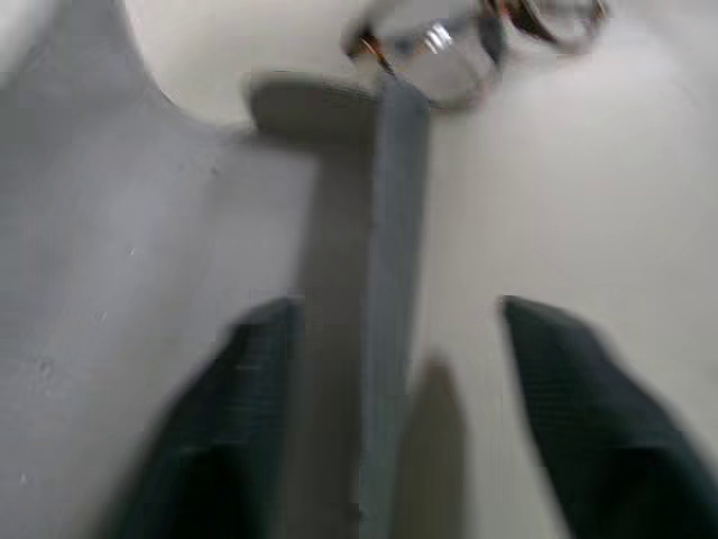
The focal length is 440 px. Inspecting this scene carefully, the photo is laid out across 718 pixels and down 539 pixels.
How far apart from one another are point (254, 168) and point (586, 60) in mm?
149

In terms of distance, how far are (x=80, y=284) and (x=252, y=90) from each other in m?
0.08

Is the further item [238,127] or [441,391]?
[238,127]

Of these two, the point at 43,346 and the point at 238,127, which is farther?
the point at 238,127

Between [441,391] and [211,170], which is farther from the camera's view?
[211,170]

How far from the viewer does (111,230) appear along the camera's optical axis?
136mm

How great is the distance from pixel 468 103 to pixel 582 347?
0.406 feet

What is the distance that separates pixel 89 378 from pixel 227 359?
64mm

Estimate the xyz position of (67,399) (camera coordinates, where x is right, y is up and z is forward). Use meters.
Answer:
(-0.074, -0.032, 0.109)

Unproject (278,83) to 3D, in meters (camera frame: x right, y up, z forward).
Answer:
(-0.028, 0.063, 0.147)

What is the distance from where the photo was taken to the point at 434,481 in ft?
0.33

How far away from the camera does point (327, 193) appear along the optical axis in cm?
14.4

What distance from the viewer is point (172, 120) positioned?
0.16m

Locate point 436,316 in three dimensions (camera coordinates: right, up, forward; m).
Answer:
(0.020, -0.012, 0.120)

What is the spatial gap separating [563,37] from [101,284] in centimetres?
20.9

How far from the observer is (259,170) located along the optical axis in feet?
0.49

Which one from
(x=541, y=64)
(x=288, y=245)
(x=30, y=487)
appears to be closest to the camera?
(x=30, y=487)

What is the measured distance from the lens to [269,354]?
7.5 cm

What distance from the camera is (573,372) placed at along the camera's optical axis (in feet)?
0.23

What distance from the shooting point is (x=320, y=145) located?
15.8 centimetres

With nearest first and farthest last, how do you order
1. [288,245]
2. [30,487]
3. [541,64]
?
[30,487]
[288,245]
[541,64]

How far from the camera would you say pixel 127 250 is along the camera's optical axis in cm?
13.3
